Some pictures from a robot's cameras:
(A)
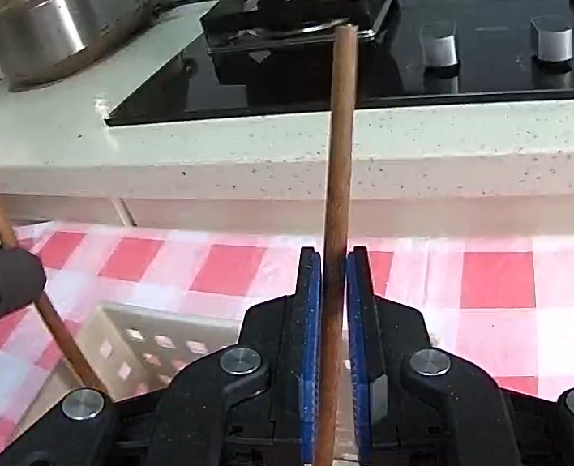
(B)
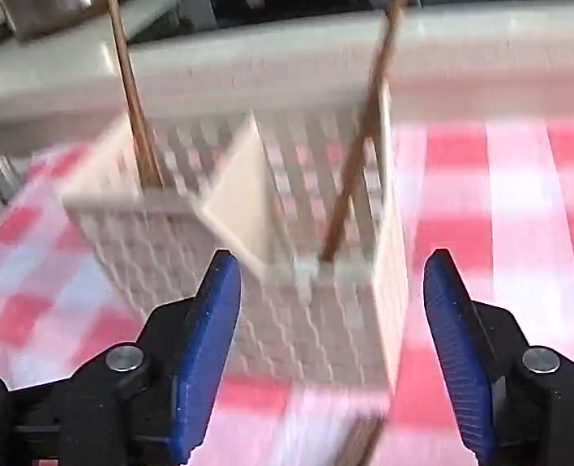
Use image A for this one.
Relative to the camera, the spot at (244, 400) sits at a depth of 3.1 in.
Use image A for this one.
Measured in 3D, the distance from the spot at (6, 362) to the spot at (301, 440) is 17.0 in.
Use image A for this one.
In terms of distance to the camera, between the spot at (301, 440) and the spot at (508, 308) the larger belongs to the spot at (508, 308).
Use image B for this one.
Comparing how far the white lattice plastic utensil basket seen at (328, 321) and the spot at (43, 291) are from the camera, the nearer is the white lattice plastic utensil basket seen at (328, 321).
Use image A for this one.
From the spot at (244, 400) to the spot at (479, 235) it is 13.6 in.
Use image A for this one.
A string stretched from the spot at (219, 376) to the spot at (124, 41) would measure 32.8 in.
